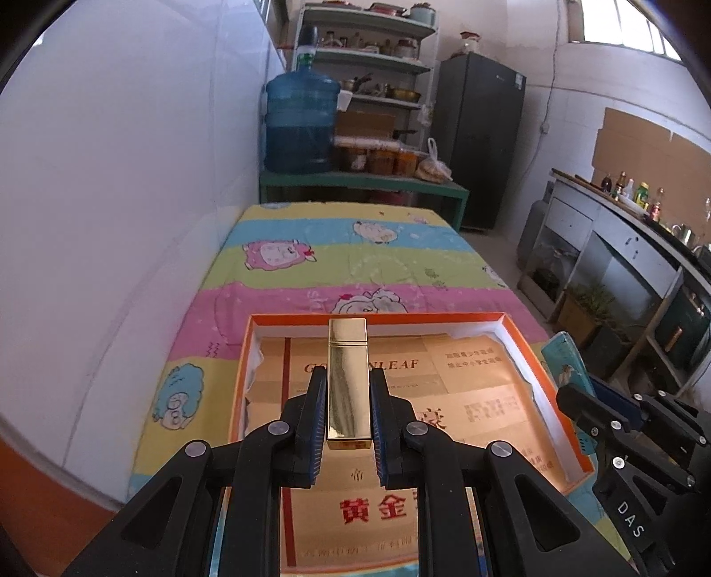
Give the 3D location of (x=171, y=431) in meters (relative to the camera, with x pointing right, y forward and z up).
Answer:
(-0.154, 0.180, -0.109)

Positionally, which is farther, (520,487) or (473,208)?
(473,208)

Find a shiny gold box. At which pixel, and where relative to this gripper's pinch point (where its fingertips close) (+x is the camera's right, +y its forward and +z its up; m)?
(348, 381), offset (-0.001, -0.019, 0.003)

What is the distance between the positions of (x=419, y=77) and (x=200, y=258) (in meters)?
2.263

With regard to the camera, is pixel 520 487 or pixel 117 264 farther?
pixel 117 264

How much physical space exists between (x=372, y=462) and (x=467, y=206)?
2.184 m

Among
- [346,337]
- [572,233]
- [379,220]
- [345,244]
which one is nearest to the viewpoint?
[346,337]

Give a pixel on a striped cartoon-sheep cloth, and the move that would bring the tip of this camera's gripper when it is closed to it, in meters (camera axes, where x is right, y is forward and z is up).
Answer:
(355, 262), offset (0.009, 0.298, 0.102)

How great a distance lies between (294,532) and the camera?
5.45 inches

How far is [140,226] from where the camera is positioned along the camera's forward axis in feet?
0.638

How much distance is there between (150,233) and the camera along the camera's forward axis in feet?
0.708

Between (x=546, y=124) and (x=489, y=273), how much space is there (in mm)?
2054

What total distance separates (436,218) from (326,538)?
0.691 meters

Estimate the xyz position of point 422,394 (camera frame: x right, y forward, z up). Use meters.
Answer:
(0.068, 0.242, -0.084)

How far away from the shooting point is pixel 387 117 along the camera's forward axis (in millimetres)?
910

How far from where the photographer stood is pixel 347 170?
37.51 inches

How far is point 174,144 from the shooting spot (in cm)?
23.2

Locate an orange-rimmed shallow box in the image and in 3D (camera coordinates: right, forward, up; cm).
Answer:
[521, 345], at (20.1, 27.4, -4.7)

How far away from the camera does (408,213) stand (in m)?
0.662

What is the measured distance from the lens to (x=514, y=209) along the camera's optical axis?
1919mm
